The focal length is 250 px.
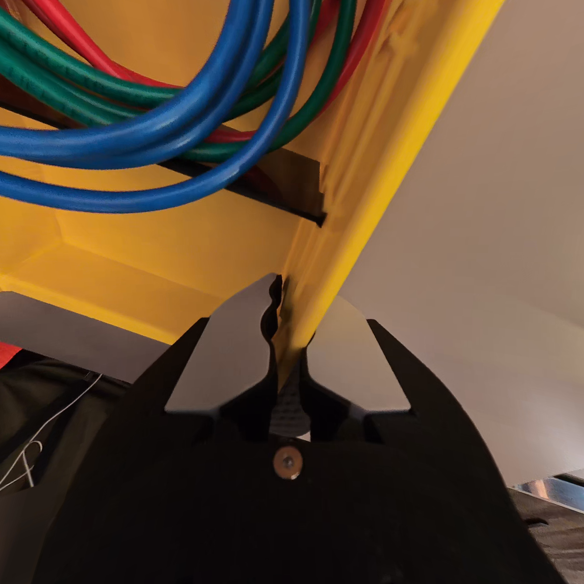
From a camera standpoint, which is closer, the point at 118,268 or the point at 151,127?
the point at 151,127

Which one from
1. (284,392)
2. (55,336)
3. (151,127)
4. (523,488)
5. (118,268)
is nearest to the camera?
(151,127)

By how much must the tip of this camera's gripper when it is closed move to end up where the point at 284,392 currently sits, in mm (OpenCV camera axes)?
(-7, 116, 120)

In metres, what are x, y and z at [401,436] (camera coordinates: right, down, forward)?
(0.026, 0.034, 0.058)

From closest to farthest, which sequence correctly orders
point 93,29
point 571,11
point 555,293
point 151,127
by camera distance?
point 151,127 → point 571,11 → point 93,29 → point 555,293

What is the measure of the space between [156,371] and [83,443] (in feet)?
1.544

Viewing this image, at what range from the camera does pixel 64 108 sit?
7.2 cm

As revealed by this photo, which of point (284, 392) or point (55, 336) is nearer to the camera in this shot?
point (284, 392)

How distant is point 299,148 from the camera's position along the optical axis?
5.17 inches

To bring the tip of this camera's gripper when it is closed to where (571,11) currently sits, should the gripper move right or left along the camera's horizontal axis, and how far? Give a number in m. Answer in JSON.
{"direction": "right", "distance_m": 0.108}

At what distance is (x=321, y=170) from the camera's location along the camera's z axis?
0.120m

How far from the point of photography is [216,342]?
3.35 inches

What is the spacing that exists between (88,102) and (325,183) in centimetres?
8.2

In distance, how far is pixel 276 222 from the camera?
6.33 inches

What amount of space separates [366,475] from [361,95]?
0.360 feet

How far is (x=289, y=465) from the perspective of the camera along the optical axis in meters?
0.052

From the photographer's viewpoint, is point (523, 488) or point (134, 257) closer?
point (134, 257)

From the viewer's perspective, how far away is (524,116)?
0.113 meters

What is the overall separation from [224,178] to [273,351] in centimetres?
5.6

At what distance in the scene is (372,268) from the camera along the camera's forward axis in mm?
176

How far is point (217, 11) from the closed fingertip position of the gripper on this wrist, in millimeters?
127

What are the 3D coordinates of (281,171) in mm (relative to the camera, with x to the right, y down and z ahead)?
(-5, -51, 104)

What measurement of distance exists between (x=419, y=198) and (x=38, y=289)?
263mm

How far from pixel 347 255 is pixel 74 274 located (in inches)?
8.63

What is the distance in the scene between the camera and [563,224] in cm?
13.7

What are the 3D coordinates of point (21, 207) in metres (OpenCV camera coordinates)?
(-0.178, -0.056, 0.162)

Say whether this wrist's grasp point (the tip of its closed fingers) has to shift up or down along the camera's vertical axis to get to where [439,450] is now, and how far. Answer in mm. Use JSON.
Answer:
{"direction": "down", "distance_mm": 43}
